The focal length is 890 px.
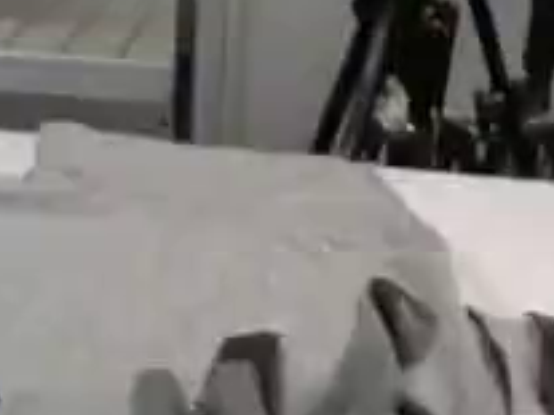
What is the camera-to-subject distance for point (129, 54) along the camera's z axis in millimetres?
947

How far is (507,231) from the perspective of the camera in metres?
0.447

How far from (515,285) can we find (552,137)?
2.235ft

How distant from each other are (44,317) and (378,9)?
664 mm

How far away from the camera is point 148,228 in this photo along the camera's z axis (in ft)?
1.409

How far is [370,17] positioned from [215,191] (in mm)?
540

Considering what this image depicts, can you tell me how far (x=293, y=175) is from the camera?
1.637ft

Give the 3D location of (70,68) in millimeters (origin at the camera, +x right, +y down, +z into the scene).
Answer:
(-195, -135, 880)

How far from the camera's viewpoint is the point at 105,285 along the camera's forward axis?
38.0cm

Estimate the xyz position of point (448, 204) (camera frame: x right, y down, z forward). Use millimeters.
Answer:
(94, -2, 477)

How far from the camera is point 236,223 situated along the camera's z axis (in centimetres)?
44.1

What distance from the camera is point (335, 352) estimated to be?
13.36 inches

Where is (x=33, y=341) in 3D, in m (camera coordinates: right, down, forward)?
(-0.087, 0.048, 0.340)

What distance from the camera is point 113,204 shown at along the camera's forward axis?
1.485 feet

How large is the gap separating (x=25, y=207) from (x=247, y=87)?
3.286 ft

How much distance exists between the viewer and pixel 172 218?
0.440 metres

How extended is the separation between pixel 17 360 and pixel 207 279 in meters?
0.088
